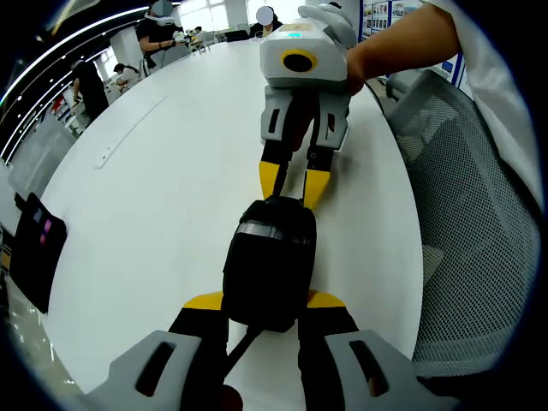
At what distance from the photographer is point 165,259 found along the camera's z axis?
17.4 centimetres

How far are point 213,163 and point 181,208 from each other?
0.251 ft

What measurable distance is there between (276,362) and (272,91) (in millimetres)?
259

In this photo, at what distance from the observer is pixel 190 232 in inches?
7.45

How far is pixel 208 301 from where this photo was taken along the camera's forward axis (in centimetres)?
8.8

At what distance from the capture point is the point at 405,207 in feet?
0.609

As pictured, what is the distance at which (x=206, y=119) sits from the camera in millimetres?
307

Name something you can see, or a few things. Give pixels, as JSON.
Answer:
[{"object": "grey mesh chair", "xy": [462, 232]}]

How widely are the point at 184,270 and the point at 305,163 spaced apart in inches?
7.60

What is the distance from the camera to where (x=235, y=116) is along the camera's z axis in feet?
0.985

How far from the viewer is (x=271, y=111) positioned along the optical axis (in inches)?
6.42

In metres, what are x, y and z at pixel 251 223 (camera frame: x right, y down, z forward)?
(-0.008, 0.007, 0.082)

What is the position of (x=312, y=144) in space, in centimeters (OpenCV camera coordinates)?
(4.0, -5.9, 15.6)

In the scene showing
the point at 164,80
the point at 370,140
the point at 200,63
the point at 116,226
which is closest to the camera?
the point at 116,226

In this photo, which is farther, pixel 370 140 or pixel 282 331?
pixel 370 140

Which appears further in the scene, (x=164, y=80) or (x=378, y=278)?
(x=164, y=80)

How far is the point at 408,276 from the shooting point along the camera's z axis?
0.146 meters

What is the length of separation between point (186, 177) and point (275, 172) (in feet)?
0.442
